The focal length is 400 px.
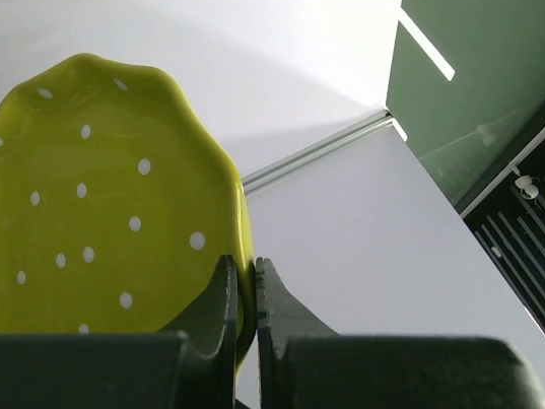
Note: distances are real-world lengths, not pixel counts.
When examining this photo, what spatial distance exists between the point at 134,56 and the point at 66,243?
0.380 metres

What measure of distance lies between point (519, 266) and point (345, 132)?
245.6 cm

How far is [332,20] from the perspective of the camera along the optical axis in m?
0.610

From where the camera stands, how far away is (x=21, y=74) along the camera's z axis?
1.456 feet

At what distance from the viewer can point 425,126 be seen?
1.500 m

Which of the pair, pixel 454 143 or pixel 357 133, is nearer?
pixel 357 133

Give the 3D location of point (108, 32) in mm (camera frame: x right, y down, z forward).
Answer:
(-191, -199, 456)

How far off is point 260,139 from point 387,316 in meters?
0.415

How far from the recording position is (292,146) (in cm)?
86.0

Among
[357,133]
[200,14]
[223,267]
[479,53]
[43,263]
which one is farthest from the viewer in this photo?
[479,53]

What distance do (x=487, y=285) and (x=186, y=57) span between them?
2.136 ft

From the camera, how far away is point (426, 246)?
0.782 metres

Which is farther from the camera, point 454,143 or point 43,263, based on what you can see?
point 454,143

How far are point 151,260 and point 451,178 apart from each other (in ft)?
7.361

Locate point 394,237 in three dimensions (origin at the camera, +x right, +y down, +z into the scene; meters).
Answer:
(0.243, 0.067, 0.799)

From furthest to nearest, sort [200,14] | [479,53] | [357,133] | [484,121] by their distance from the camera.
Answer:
1. [484,121]
2. [479,53]
3. [357,133]
4. [200,14]

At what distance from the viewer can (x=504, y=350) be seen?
0.114 feet

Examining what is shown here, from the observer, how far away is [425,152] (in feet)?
5.647

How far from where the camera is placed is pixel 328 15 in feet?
1.960

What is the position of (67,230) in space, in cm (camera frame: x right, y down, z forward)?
(-10.0, 1.3, 18.8)

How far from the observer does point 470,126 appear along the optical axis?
1.669 metres

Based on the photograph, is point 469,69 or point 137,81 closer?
point 137,81

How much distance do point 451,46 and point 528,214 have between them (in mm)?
1694
